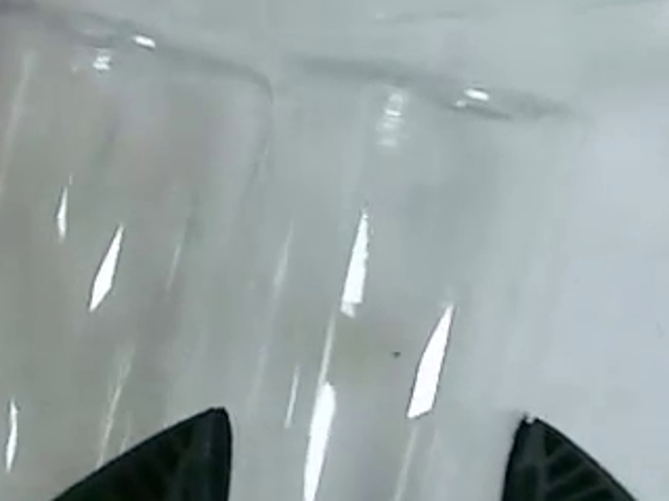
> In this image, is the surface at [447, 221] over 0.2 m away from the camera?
no
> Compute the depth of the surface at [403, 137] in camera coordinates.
about 0.142 m
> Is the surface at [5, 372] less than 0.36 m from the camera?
yes
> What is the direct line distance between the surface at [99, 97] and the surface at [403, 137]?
about 0.046 m
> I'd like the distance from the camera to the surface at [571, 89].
about 0.141 m
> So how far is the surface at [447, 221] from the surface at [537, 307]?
about 0.019 m
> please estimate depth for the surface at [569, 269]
about 0.144 m
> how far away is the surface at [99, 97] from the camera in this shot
about 0.141 m
